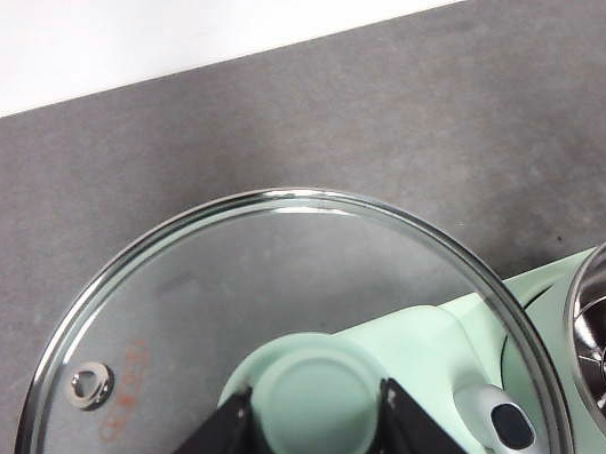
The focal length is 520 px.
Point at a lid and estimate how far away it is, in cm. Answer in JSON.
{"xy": [302, 296], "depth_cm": 41.4}
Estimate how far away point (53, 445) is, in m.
0.146
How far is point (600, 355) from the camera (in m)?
0.333
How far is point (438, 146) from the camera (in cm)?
49.4
